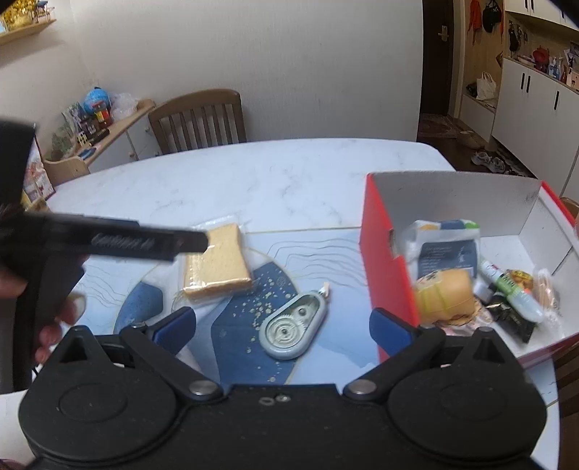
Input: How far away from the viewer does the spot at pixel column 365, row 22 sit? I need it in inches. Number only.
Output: 31.3
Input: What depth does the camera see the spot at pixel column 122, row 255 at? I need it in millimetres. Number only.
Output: 134
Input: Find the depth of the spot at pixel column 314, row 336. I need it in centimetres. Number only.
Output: 26.3
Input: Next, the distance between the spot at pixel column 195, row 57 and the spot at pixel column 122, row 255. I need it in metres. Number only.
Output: 1.185
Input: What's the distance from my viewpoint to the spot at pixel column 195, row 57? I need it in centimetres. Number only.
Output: 91.8
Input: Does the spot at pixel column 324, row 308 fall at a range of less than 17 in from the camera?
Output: Yes.
